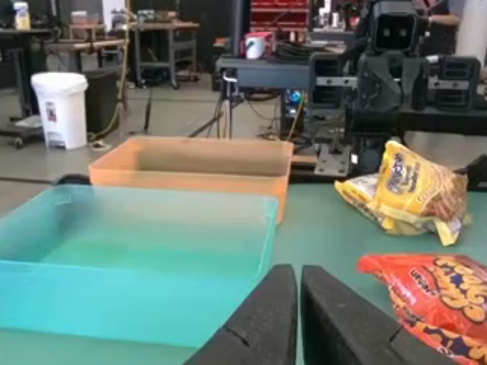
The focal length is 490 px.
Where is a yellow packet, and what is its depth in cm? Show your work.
Location: (422, 193)
Opposite edges: (379, 174), (465, 215)
Apparent span = sqrt((465 - 379)^2 + (215 - 174)^2) = 95 px
Real span: about 11.1 cm
Depth = focal length * real span / apparent span = 490 * 11.1 / 95 = 57.3 cm
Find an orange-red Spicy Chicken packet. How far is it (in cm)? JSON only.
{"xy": [452, 293], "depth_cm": 37.5}
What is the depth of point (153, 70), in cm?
559.4
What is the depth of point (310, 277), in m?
0.10
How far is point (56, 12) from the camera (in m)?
4.76
